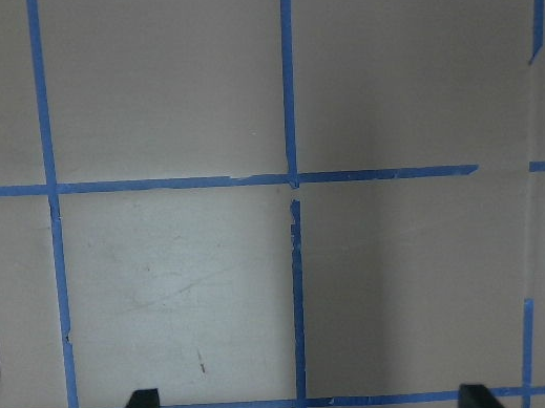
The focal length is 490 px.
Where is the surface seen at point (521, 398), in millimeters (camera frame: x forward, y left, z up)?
(514, -266, -208)

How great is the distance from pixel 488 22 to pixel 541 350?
1.118 ft

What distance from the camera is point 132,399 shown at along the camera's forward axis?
13.6cm

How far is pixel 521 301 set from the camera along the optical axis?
1.657 feet

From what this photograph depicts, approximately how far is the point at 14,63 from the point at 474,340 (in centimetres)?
54.0

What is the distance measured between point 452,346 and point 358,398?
11.2 centimetres

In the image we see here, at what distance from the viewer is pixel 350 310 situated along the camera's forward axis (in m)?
0.502

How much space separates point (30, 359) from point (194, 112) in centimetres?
30.7

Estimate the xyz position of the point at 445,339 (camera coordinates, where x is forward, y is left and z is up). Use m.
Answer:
(0.506, -0.181, -0.142)

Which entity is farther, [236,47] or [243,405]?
[243,405]

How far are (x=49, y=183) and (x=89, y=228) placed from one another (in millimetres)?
59

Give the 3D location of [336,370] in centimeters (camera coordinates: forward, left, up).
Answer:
(50.7, -6.7, -17.6)

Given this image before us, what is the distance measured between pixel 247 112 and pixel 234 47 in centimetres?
6.3

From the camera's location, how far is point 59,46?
0.472 metres

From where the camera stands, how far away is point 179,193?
19.19 inches

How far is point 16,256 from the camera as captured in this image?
489mm

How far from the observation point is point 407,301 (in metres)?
0.502

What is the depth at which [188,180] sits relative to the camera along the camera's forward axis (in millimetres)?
487

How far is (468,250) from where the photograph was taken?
499mm
